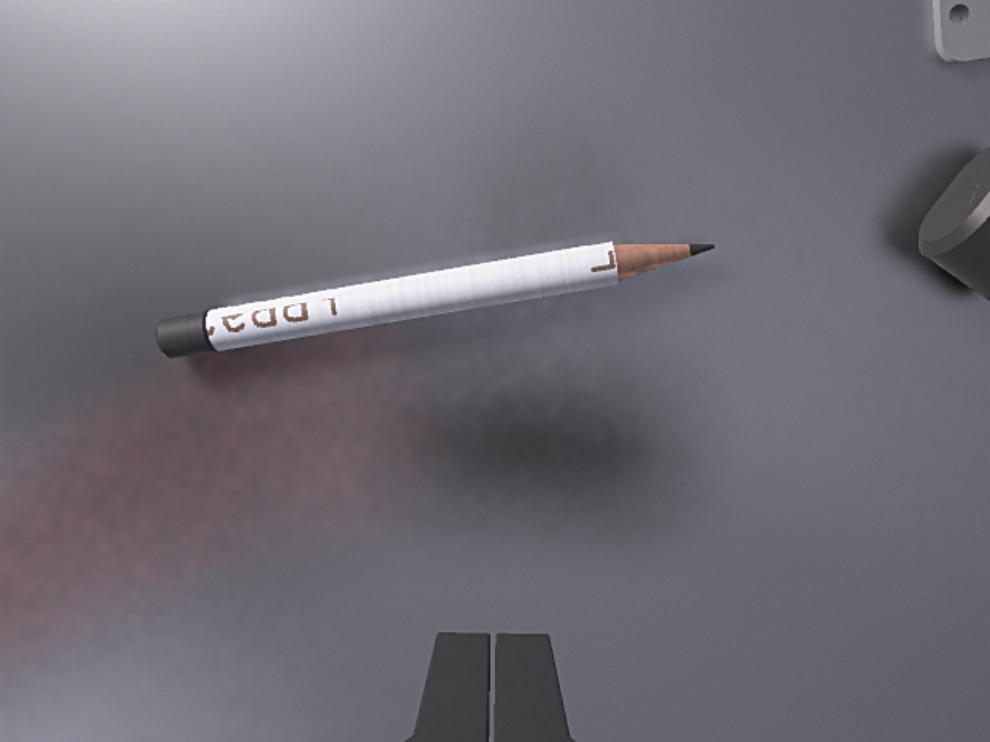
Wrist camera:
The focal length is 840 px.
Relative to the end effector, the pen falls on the left.
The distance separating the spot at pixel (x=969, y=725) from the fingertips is 140mm.
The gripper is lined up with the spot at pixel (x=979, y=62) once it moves 101mm right and 79mm up.
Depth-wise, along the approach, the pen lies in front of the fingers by 71mm.
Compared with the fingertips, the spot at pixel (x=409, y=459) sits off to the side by 21mm left.
